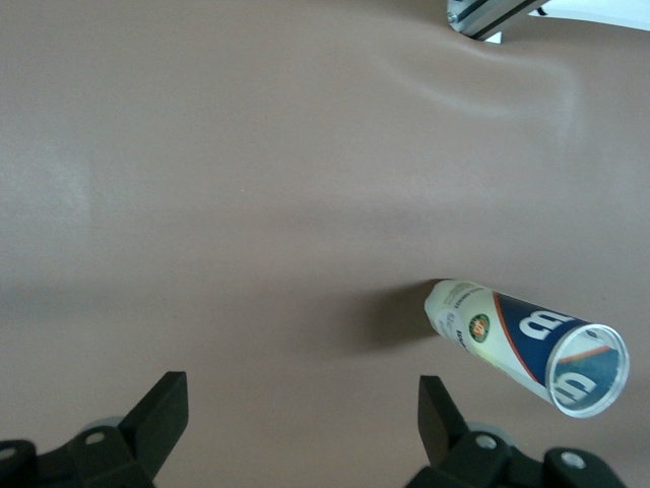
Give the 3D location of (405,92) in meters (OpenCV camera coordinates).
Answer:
(0.091, -0.183, 0.460)

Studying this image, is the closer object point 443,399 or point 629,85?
point 443,399

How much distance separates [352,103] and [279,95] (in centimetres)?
8.3

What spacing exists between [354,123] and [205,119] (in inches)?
6.46

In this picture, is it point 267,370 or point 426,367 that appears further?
point 426,367

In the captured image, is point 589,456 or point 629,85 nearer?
point 589,456

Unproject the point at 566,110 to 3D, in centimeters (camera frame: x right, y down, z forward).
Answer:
(31.5, -18.3, 51.7)

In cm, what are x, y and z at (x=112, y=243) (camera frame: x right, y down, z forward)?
(-22.2, -0.5, 40.2)

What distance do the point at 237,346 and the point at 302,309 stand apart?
0.084 m

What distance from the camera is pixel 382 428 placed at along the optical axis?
1.658 ft

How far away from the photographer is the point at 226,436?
17.94 inches

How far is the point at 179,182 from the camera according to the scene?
16.22 inches

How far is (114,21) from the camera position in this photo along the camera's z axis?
14.97 inches

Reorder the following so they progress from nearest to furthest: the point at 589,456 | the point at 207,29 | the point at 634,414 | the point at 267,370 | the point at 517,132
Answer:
1. the point at 589,456
2. the point at 207,29
3. the point at 267,370
4. the point at 517,132
5. the point at 634,414

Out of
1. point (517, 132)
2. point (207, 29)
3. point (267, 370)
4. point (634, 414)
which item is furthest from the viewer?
point (634, 414)

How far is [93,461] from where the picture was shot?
8.8 cm

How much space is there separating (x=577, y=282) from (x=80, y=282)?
62.8cm

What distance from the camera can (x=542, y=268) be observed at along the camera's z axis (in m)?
0.538

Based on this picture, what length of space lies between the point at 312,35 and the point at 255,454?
0.486 meters

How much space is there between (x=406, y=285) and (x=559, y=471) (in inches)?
15.89

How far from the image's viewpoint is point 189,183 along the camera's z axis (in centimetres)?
41.4

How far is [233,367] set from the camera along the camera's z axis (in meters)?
0.448

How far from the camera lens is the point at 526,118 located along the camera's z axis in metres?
0.504
